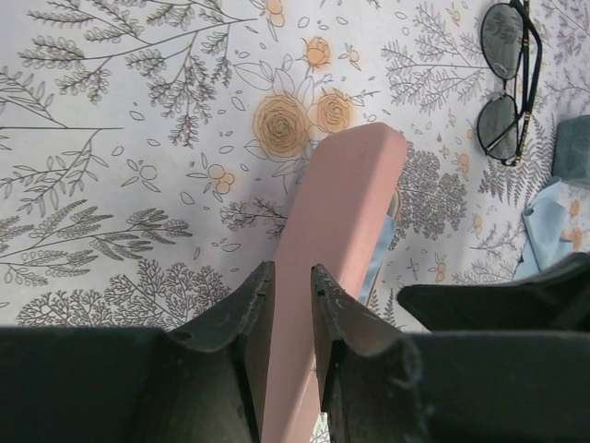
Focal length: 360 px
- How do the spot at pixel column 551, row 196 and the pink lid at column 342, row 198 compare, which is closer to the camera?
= pink lid at column 342, row 198
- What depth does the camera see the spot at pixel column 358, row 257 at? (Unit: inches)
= 6.2
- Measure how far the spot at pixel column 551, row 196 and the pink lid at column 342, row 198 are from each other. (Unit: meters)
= 0.327
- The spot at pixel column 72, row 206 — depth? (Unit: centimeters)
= 17.4
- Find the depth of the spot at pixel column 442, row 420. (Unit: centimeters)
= 2.9
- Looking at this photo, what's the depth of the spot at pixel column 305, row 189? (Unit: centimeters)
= 21.0
